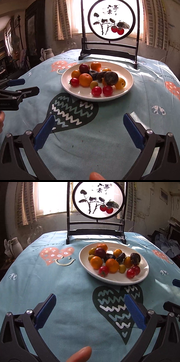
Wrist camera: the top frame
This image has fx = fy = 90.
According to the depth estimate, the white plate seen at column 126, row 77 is 30 cm from the camera.
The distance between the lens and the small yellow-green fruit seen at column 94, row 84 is 26 cm.
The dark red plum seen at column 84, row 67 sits 31 cm from the camera.
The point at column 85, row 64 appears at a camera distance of 31 cm.
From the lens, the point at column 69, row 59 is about 53 cm away.
